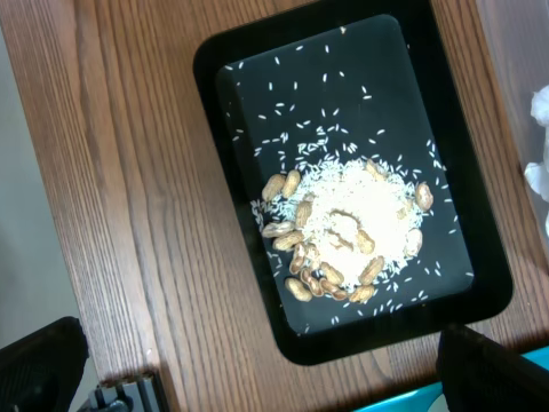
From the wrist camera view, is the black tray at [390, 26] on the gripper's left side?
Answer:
no
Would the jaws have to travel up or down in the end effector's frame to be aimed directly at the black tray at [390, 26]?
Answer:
up
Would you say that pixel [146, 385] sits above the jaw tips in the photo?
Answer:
no
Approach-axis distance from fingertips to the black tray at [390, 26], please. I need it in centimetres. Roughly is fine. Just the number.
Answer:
28
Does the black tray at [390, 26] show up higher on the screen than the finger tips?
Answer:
yes
